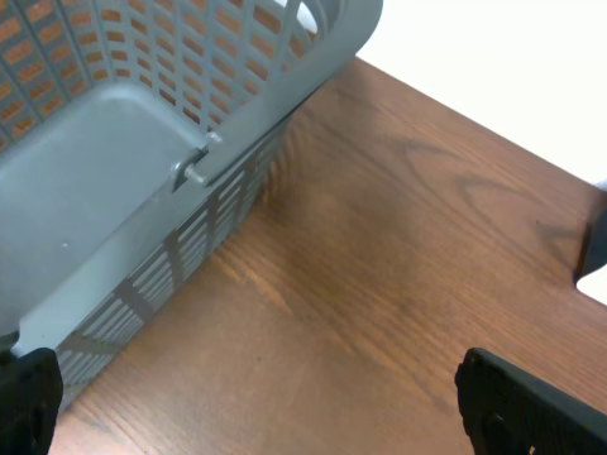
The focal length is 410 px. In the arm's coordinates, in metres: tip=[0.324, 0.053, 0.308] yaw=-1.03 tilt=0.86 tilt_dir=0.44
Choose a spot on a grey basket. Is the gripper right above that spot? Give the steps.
Grey basket: at (116, 101)
Where the gripper would land: (215, 395)
Offset right in the image ≈ -0.127 m
Offset up in the image ≈ 0.311 m
Image right, in the arm's axes = (cos(yaw), sin(yaw)) = (cos(-1.03), sin(-1.03)) = (0.515, -0.857)
Image up, in the arm's axes = (-sin(yaw), cos(yaw)) = (0.857, 0.515)
Move = offset right × image right + offset up × image up = -0.127 × (0.515, -0.857) + 0.311 × (0.857, 0.515) = (0.201, 0.269) m
Goal = tip + move = (0.324, 0.053) + (0.201, 0.269) = (0.525, 0.322) m
Distance to move = √(0.201² + 0.269²) = 0.336 m
Lined up (within 0.02 m)? 0.336 ≥ 0.02, so no
